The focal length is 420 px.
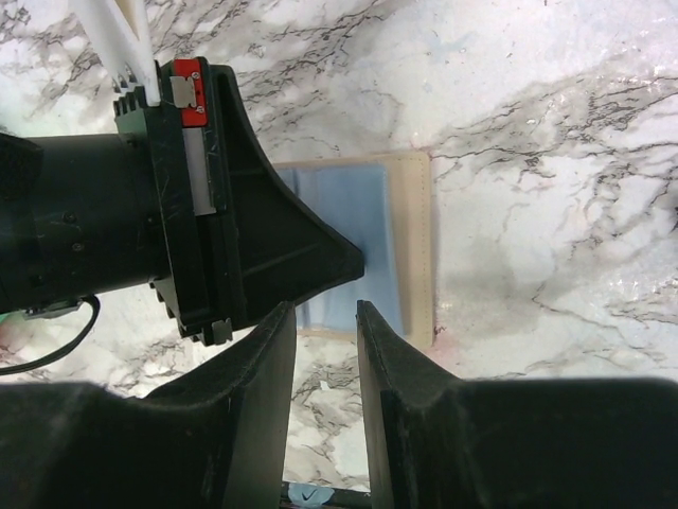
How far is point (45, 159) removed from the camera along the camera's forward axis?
12.5cm

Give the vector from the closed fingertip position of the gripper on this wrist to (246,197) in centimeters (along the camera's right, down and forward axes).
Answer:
(-3.3, -4.4, 2.0)

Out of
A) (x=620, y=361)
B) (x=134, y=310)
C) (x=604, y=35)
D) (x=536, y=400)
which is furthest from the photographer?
(x=134, y=310)

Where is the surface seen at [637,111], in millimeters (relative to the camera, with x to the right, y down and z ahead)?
(125, -61, 174)

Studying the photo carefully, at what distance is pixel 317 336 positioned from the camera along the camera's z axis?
25.5cm

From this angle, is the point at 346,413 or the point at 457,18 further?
the point at 346,413

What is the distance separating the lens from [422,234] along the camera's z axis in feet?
0.718

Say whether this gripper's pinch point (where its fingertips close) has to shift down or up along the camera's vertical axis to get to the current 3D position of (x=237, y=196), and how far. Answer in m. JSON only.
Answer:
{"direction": "up", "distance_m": 0.044}

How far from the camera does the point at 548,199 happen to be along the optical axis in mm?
193

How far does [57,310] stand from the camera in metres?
0.140

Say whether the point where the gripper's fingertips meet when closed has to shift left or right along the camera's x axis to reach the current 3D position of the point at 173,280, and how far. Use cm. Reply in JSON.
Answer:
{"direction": "left", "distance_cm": 5.0}

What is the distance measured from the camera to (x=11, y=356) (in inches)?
15.28

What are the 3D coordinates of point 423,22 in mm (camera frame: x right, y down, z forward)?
(39, -113, 199)

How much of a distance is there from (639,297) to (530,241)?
0.053 m

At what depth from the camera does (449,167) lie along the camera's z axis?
20.7 centimetres

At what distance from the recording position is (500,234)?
20.4 centimetres

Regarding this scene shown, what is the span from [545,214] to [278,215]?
12.4cm

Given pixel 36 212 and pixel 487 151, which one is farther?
pixel 487 151

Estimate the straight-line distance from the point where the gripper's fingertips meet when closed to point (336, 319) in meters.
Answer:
0.099

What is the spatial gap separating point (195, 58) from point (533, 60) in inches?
5.73

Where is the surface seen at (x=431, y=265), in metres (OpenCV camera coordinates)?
(0.047, 0.005, 0.220)

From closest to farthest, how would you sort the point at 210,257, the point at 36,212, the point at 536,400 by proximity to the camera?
the point at 536,400 < the point at 36,212 < the point at 210,257

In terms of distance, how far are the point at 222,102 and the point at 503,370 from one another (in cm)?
18.4

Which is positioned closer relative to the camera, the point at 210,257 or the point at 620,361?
the point at 210,257

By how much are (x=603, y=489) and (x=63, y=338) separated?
1.370 ft

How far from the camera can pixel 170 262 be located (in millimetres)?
136

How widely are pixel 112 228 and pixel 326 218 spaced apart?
12.4 cm
